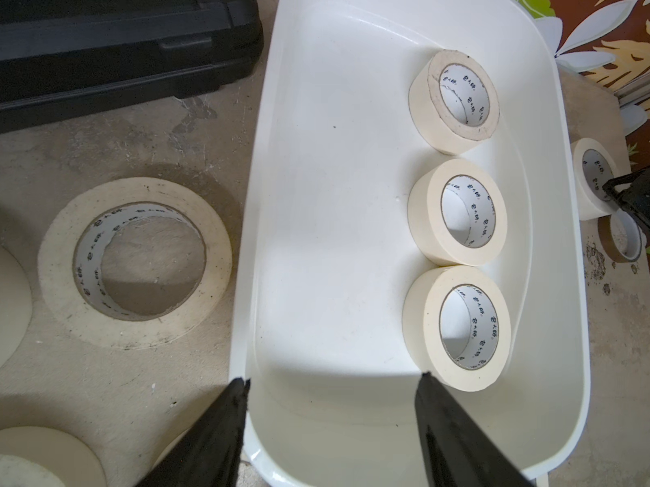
> Report the distance the storage box at [330, 210] lies ahead of the fingertips along the gripper's heading. Answer in a sentence.
The forward offset of the storage box at [330, 210] from the gripper's fingertips along the tool axis is 0.208 meters.
